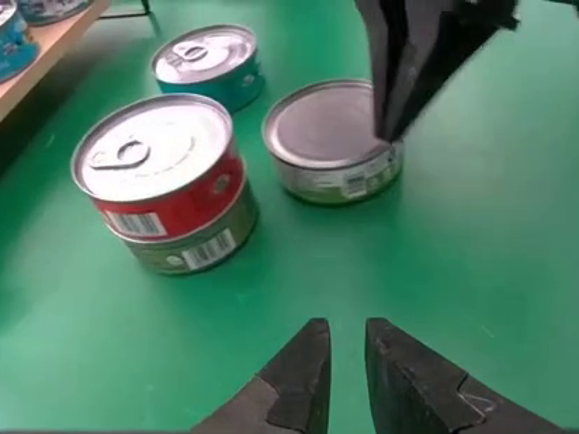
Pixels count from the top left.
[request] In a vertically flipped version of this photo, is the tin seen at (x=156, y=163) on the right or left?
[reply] left
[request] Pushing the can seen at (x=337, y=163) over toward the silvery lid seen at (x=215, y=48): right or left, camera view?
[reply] left
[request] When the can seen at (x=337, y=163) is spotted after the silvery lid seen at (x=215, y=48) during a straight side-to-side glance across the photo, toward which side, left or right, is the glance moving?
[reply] right
